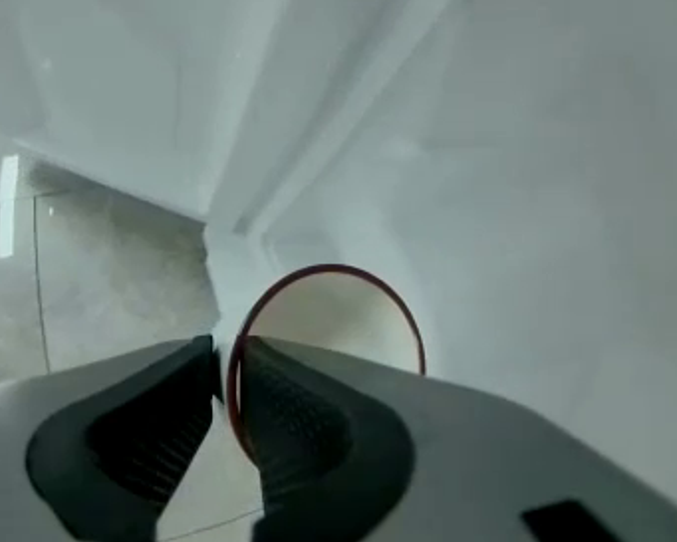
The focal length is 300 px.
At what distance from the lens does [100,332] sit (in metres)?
0.225

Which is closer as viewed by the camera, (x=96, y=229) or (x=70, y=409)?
(x=70, y=409)

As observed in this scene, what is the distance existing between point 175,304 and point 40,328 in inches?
5.39

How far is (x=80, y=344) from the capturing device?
21.3 cm

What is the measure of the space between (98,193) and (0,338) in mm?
186

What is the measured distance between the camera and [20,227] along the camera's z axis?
0.191 metres

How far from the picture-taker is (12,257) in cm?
18.3

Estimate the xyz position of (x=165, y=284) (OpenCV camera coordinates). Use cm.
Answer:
(-16.8, 2.2, 27.0)

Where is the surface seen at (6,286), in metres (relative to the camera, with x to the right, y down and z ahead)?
(-0.305, 0.041, 0.177)

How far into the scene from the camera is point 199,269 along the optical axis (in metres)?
0.293

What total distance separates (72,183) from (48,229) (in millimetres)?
61

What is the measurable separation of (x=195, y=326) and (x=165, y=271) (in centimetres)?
6.5

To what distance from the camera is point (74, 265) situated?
0.221 m

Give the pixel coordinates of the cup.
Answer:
(342, 318)

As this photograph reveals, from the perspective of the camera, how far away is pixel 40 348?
0.627 feet

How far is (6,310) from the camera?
0.175 meters
